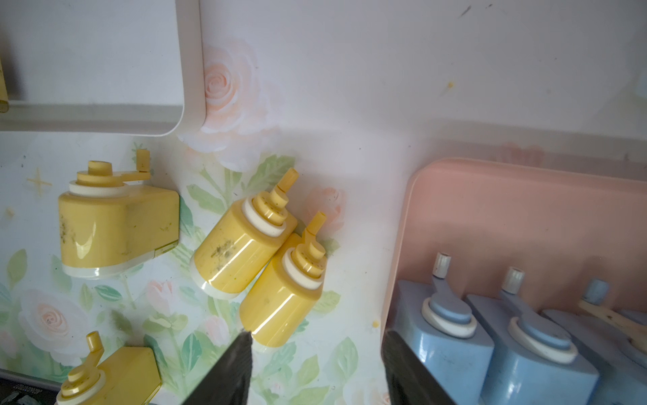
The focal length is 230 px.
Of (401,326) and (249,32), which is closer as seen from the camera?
(401,326)

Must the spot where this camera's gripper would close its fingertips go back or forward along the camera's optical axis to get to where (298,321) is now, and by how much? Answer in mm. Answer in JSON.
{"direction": "forward", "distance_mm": 73}

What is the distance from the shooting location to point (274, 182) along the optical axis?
227mm

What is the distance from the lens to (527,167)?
0.641 ft

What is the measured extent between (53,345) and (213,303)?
259 millimetres

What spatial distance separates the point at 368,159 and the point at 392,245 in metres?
0.08

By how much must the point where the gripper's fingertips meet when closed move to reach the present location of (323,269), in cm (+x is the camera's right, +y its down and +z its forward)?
(0.3, -1.0, 7.2)

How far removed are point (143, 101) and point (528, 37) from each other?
0.34m

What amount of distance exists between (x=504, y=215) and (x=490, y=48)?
131 millimetres

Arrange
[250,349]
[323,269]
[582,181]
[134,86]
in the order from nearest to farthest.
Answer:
[250,349] → [323,269] → [582,181] → [134,86]

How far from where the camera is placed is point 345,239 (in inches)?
9.04

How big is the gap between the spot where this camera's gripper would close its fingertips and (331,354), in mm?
194

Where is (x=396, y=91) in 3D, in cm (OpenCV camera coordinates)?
(6.9, -9.7, 19.7)

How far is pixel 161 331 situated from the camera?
28.3cm

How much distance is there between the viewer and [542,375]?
0.15 metres

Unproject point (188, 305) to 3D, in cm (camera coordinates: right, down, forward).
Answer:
(-15.5, 10.5, 27.0)

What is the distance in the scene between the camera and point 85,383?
0.742 ft

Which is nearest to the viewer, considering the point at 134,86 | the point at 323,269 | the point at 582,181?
the point at 323,269

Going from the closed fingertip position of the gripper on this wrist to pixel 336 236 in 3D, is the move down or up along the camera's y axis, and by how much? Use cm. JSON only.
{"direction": "up", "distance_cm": 2.6}

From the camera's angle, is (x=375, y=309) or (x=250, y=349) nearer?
(x=250, y=349)

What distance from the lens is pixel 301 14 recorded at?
0.19 metres

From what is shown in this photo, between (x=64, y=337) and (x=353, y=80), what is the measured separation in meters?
0.47

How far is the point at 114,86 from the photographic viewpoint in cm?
22.7

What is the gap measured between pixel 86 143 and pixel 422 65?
34.5 cm

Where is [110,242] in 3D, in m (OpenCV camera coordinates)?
(-0.165, 0.024, 0.180)

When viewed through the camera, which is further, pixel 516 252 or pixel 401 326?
pixel 516 252

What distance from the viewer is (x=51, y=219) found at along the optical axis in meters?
0.27
